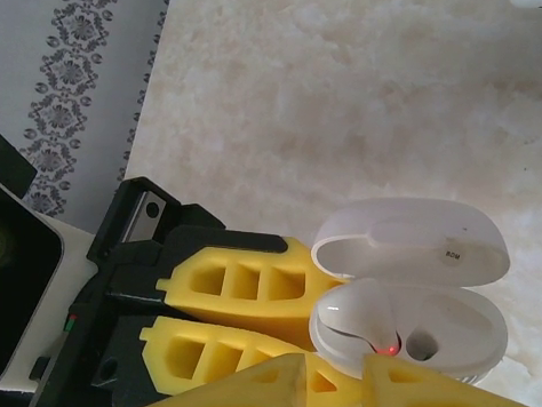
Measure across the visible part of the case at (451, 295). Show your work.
True size: about 4.6 cm
Opposite edges: (366, 201), (502, 352)
Size in pixels = sqrt((502 - 366)^2 + (352 - 201)^2) = 203 px
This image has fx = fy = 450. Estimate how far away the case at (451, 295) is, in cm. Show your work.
Depth = focal length * true size / size in pixels = 450 * 4.6 / 203 = 10.2 cm
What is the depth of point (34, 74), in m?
0.557
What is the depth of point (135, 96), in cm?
66.6
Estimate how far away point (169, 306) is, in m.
0.130
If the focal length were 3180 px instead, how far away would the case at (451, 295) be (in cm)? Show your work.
Depth = focal length * true size / size in pixels = 3180 * 4.6 / 203 = 72.1 cm
